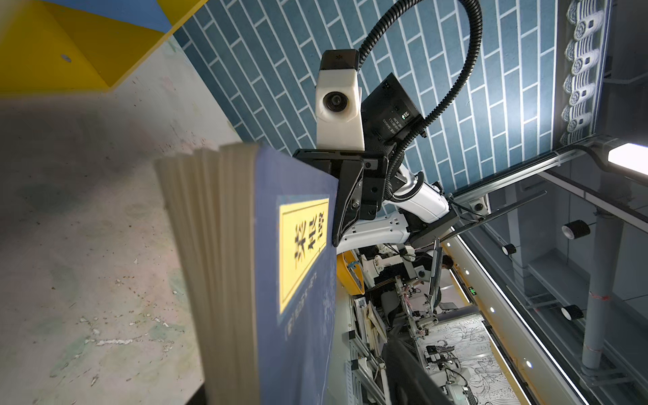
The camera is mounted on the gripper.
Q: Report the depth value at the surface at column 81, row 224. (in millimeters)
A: Somewhere near 252 millimeters.
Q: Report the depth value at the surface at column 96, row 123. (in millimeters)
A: Somewhere near 308 millimeters.
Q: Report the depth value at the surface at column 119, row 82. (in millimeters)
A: Somewhere near 336 millimeters.
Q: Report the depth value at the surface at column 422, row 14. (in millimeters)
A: Somewhere near 553 millimeters.
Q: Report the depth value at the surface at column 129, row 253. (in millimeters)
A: Somewhere near 286 millimeters.
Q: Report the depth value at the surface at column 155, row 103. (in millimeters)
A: Somewhere near 418 millimeters.
